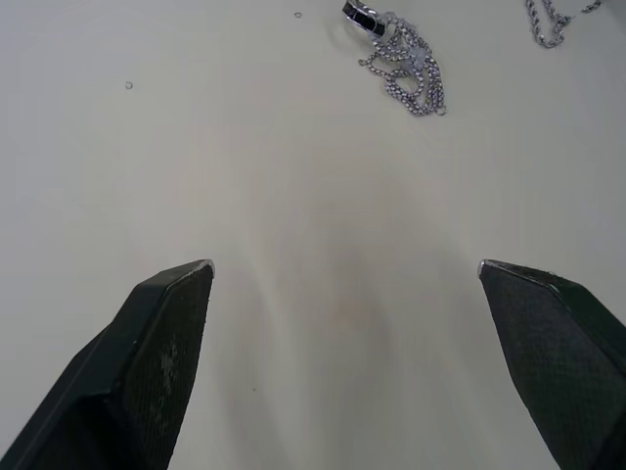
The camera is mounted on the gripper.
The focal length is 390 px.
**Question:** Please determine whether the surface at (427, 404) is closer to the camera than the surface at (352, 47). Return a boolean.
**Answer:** True

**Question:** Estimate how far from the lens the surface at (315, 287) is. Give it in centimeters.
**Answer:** 14.5 centimetres

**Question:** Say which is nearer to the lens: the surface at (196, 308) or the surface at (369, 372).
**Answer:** The surface at (196, 308)

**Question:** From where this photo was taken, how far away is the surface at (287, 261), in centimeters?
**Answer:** 14.8 centimetres

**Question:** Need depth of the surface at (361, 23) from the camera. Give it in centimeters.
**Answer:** 17.0 centimetres

